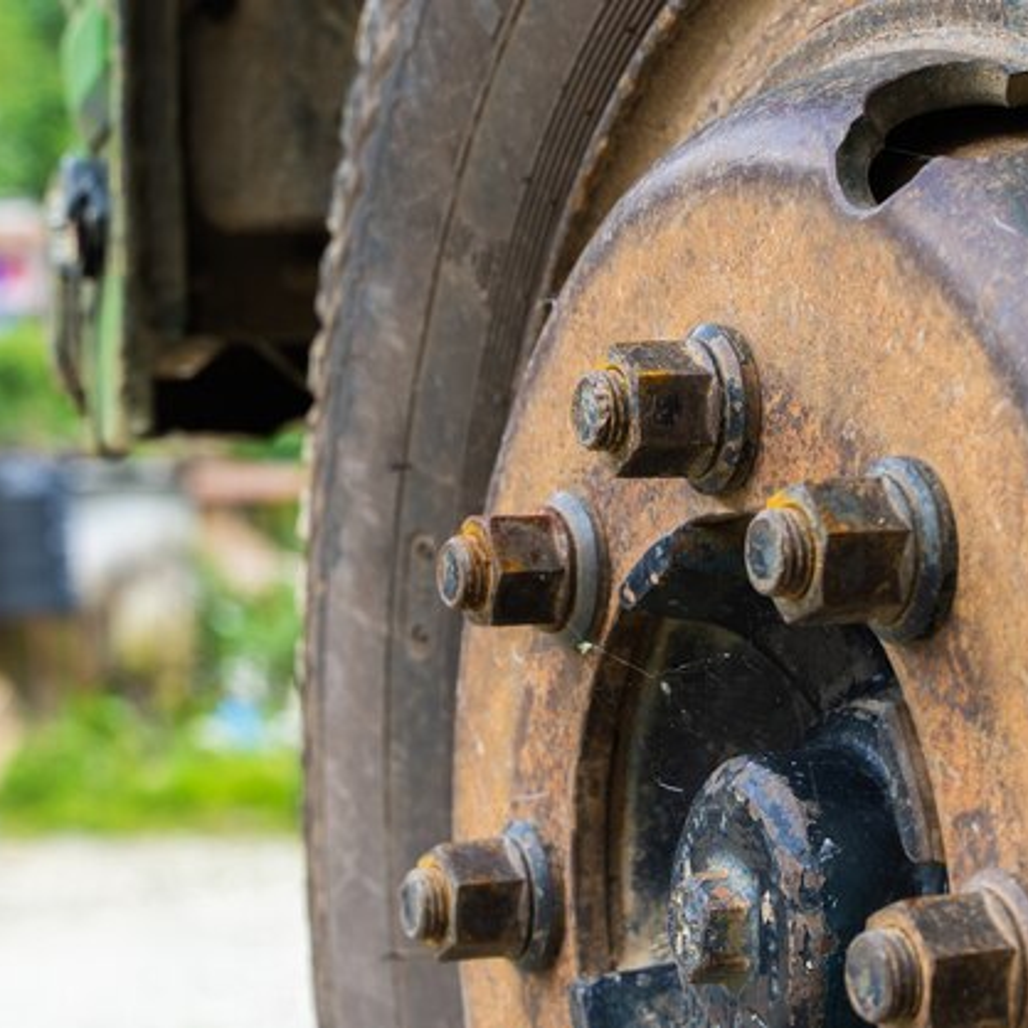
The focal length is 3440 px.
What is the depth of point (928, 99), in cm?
92.0
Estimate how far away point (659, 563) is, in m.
0.943
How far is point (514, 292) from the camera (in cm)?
116.9
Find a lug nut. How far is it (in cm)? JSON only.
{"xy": [859, 550], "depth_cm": 83.6}
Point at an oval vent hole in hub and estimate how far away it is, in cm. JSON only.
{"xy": [942, 124], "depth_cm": 94.3}
